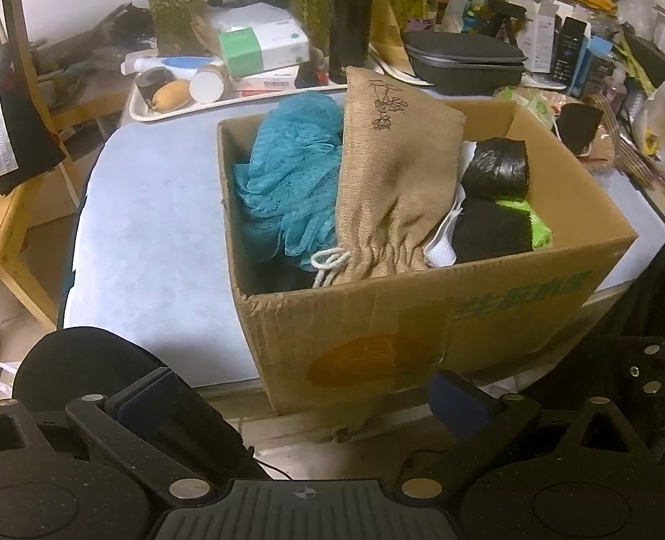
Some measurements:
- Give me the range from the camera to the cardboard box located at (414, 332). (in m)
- approx. 0.220 m
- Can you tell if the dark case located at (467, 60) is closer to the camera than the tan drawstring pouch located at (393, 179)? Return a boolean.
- false
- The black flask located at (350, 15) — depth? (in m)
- approx. 0.504 m
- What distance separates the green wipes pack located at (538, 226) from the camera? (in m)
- approx. 0.258 m
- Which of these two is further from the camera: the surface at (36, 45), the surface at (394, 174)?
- the surface at (36, 45)
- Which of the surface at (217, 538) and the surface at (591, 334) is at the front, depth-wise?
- the surface at (217, 538)
